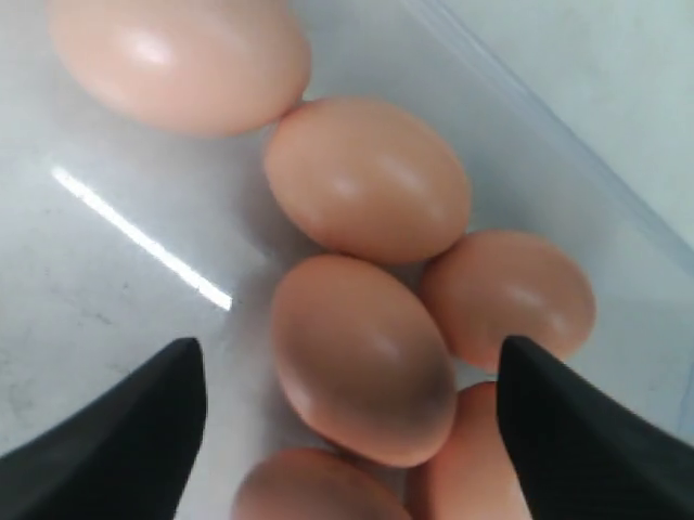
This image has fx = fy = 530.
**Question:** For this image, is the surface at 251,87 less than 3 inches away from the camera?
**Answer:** No

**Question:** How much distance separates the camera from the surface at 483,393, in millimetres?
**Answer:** Approximately 151 millimetres

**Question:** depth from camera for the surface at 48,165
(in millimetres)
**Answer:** Approximately 134 millimetres

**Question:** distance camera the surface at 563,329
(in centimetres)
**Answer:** Approximately 14.8 centimetres

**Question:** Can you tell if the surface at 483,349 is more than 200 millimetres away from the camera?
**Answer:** No

